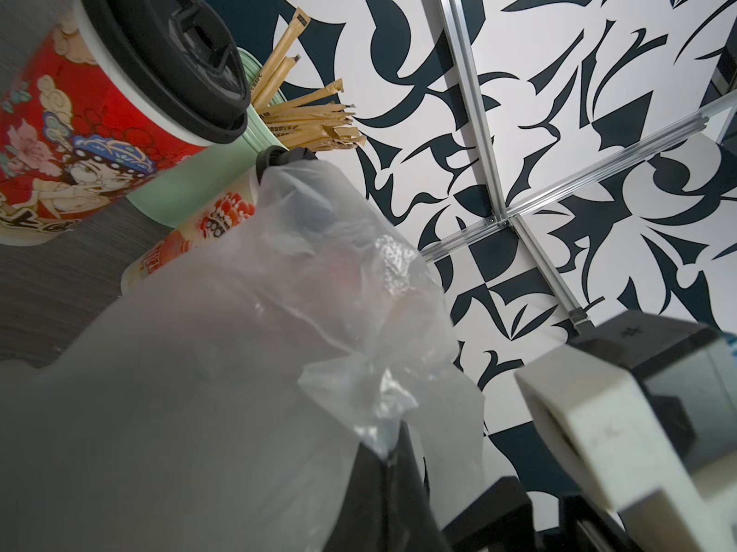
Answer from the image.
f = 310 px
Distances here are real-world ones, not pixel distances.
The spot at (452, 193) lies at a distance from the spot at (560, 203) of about 0.31 m.
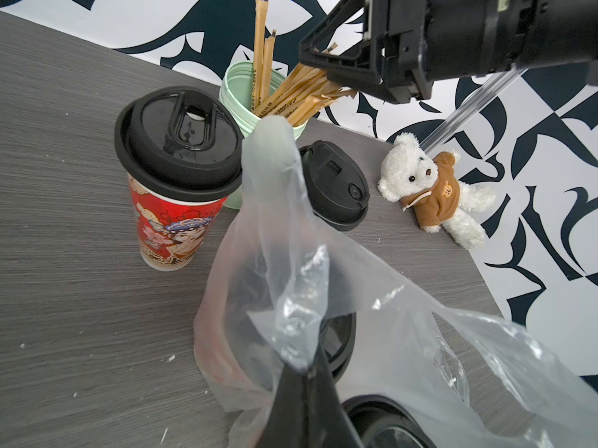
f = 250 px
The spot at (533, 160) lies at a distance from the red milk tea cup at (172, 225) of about 0.81 m.
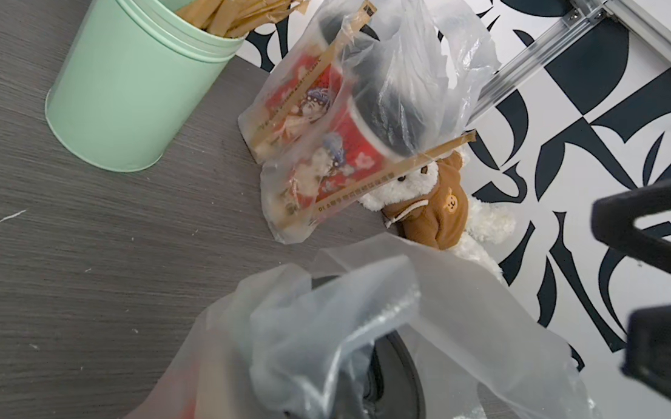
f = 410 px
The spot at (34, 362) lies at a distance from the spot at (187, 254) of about 0.13 m.
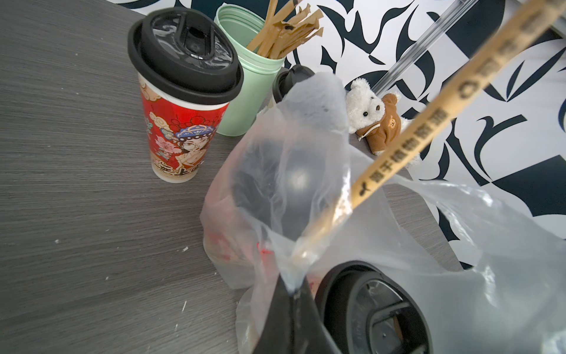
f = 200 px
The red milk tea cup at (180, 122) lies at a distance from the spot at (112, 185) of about 0.14 m.
